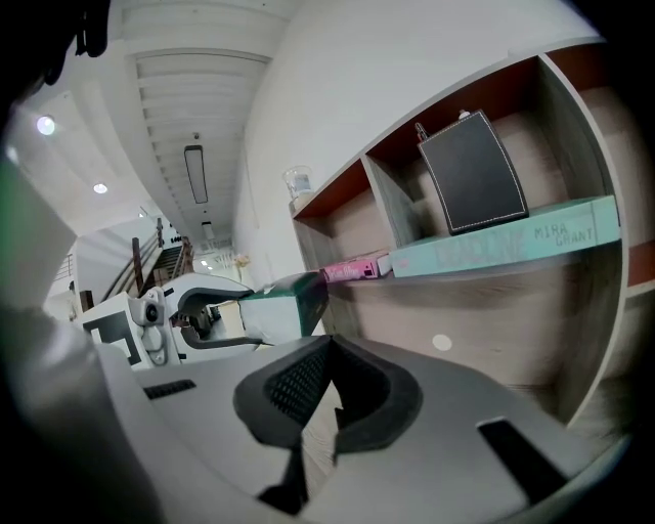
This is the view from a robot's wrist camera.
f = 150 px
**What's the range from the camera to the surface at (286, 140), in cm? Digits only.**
66.2

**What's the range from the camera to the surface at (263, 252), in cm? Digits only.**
135.9

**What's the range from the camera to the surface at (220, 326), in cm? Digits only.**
285.3

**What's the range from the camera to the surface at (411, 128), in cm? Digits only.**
17.3

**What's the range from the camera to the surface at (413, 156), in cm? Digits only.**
25.5

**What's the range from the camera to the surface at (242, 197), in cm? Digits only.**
179.4

